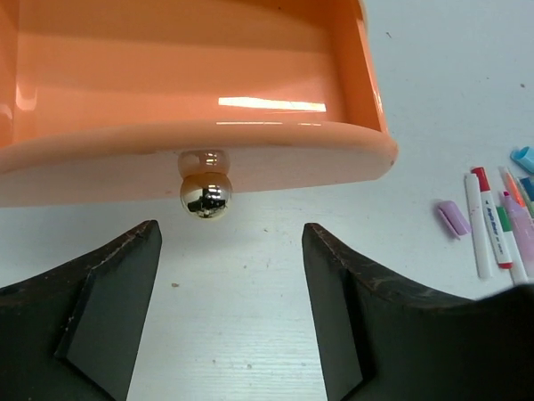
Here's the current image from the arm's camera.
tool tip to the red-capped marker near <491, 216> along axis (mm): 160
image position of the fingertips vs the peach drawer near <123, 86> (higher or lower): lower
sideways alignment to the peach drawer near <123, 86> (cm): left: 5.9
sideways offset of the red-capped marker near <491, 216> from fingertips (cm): right: 30.4
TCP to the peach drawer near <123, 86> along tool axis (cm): 7.8
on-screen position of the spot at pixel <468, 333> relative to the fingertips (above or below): below
